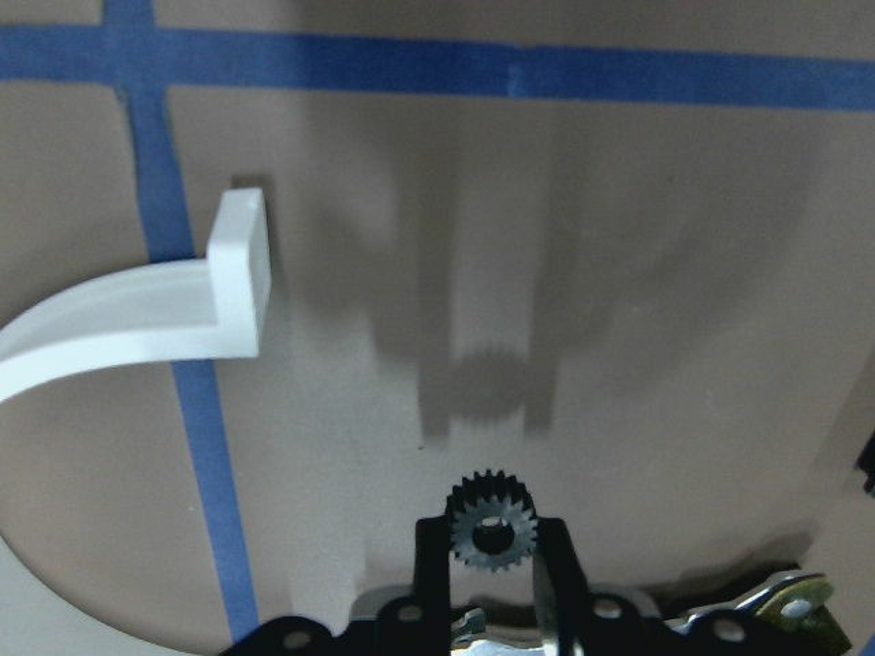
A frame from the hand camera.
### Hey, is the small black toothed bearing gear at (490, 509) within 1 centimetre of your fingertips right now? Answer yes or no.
No.

